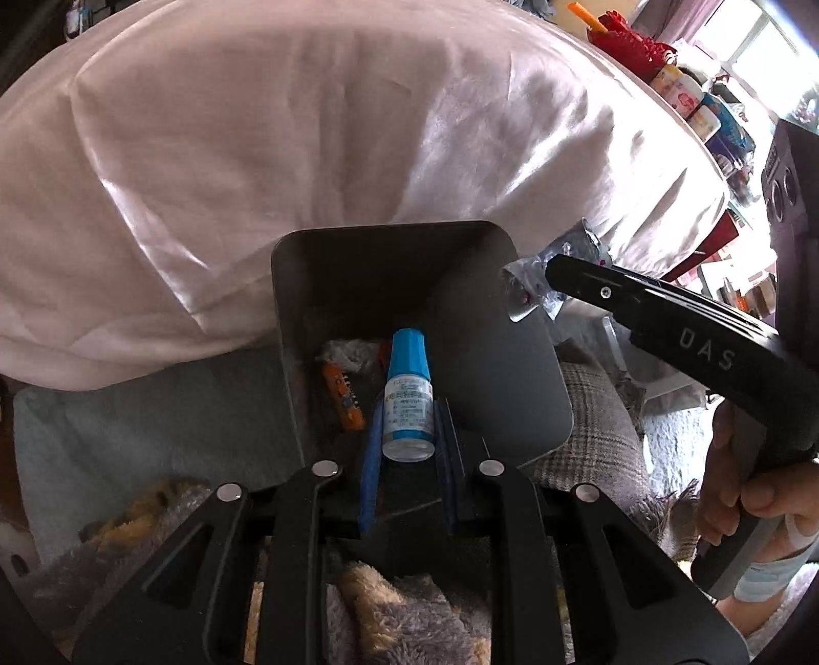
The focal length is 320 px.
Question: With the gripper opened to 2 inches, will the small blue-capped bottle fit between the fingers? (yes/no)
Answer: Yes.

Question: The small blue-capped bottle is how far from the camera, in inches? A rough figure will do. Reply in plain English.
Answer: Estimated at 4 inches.

